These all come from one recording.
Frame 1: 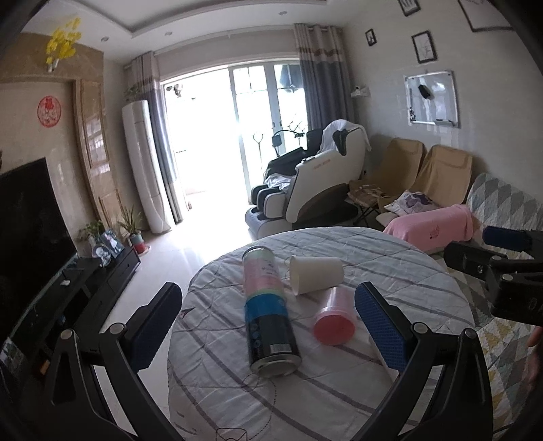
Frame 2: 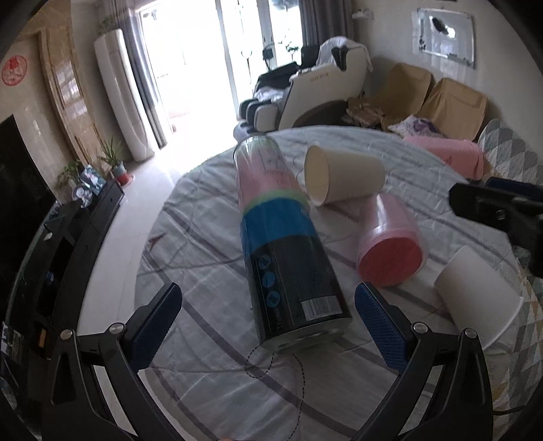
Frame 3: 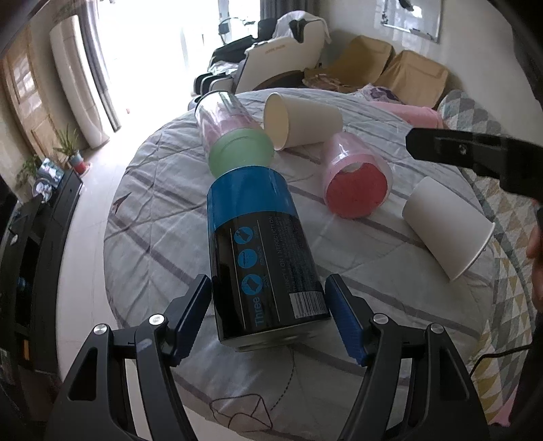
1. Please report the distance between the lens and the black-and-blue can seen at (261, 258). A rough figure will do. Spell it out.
Ten centimetres.
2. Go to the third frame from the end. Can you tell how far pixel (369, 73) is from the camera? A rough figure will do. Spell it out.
One hundred seventy centimetres.
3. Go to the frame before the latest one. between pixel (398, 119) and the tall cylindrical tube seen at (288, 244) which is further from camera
Pixel (398, 119).
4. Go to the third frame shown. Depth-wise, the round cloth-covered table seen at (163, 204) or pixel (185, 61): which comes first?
The round cloth-covered table seen at (163, 204).
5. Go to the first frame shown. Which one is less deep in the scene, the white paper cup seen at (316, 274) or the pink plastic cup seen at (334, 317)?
The pink plastic cup.
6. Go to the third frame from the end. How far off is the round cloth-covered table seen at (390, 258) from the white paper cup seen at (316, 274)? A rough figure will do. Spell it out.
Twenty centimetres.
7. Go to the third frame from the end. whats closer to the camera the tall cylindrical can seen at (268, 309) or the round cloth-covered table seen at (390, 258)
The tall cylindrical can.
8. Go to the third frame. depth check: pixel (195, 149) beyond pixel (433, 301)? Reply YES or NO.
YES.
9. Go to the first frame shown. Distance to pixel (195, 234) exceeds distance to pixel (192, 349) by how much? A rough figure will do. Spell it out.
One hundred ninety-eight centimetres.
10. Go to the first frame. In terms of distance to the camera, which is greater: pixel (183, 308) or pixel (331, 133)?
Pixel (331, 133).
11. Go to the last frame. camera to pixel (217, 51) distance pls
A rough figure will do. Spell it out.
One hundred forty-two centimetres.
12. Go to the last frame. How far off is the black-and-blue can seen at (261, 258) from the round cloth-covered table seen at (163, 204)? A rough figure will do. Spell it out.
Fifteen centimetres.
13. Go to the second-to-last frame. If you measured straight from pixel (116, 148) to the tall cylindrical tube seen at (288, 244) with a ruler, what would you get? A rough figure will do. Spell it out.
Two hundred forty-six centimetres.
